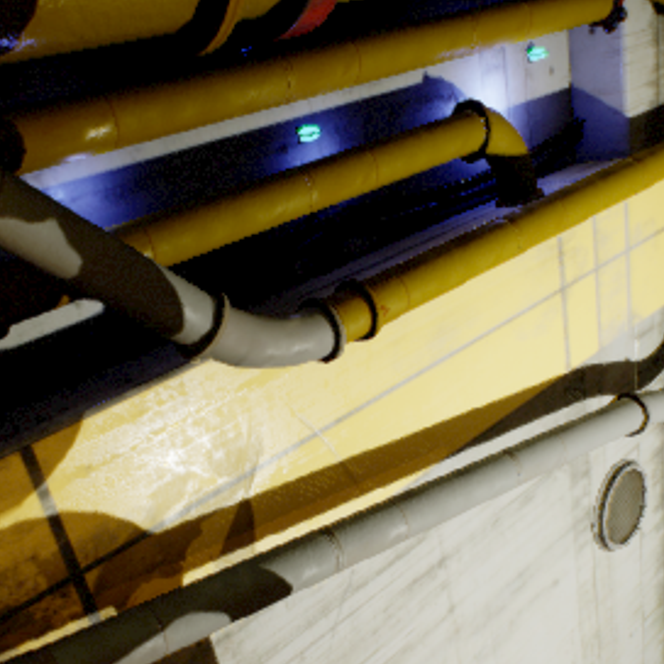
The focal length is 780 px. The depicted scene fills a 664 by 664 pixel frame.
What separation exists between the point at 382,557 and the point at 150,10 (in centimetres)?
323

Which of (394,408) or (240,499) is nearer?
(240,499)

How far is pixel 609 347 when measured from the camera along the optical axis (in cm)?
648

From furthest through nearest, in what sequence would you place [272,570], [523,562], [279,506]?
[523,562]
[279,506]
[272,570]

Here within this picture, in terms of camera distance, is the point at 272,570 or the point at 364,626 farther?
the point at 364,626

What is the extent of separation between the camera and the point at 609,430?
213 inches

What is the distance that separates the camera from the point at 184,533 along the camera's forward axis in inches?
147

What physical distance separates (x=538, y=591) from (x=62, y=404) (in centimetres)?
431

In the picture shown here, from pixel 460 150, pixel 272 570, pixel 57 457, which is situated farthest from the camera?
pixel 460 150

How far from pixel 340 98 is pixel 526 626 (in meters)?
4.19

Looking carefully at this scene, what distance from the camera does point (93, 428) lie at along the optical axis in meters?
3.37

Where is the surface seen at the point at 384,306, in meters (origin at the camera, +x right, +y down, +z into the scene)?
(0.26, -0.10, 4.00)

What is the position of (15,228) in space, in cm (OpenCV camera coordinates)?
(-109, -34, 271)

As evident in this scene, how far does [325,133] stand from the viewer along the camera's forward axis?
480 cm

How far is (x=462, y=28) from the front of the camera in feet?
16.1

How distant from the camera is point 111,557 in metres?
3.46

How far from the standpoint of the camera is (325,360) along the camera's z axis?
3.89m

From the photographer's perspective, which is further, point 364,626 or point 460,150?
point 460,150

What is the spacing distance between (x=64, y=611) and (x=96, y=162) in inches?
82.5

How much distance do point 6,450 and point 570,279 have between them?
14.0ft

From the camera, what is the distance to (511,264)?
5430mm

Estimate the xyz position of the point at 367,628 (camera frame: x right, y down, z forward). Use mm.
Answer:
(225, 1900, 4747)

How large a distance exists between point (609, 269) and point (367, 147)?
106 inches
